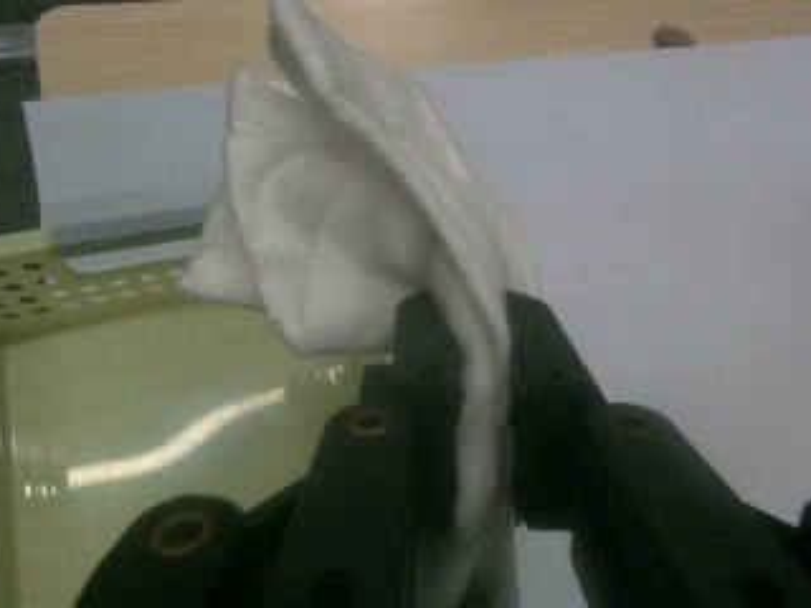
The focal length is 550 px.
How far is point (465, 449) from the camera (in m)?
0.09
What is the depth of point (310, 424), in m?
0.33
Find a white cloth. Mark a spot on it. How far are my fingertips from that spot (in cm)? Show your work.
Where the fingertips would meet: pixel (462, 340), depth ≈ 11.4 cm
White cloth: pixel (358, 219), depth ≈ 10.9 cm
Ahead = object depth - fingertip depth = 10.9 - 11.4 = -0.5 cm
Right of the fingertips ≈ -2.1 cm
Down from the fingertips ≈ -2.4 cm
Straight-line distance = √(ahead² + right² + down²) = √((-0.5)² + (-2.1)² + (-2.4)²) = 3.2 cm
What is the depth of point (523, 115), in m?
0.44
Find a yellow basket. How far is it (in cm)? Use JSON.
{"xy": [89, 396], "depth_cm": 31.4}
